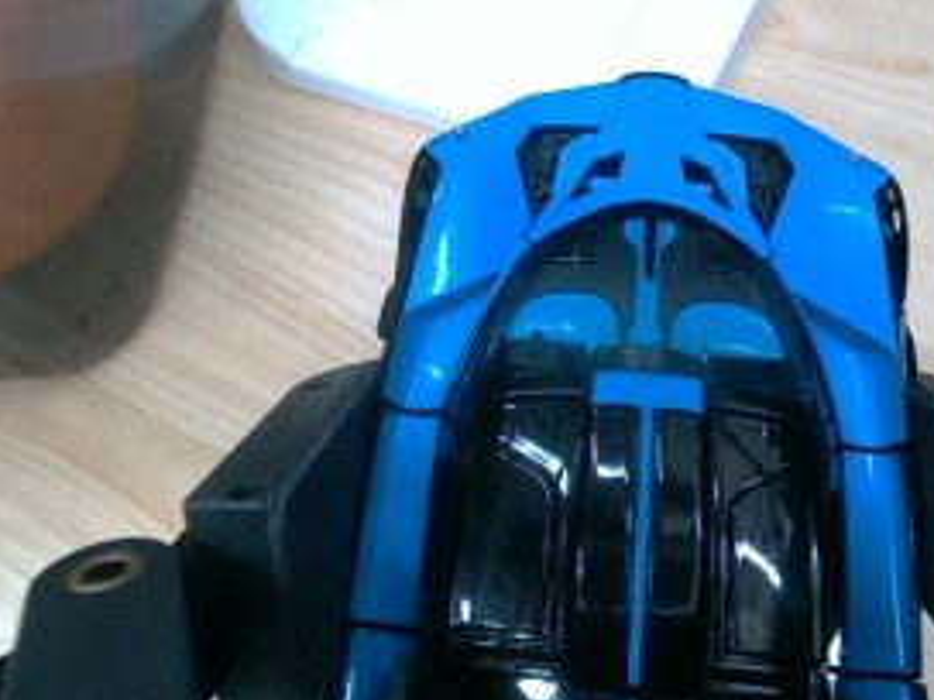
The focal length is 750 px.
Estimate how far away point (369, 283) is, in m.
0.214
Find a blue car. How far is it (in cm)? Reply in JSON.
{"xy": [633, 612], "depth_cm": 7.6}
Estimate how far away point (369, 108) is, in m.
0.241
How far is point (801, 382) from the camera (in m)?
0.087
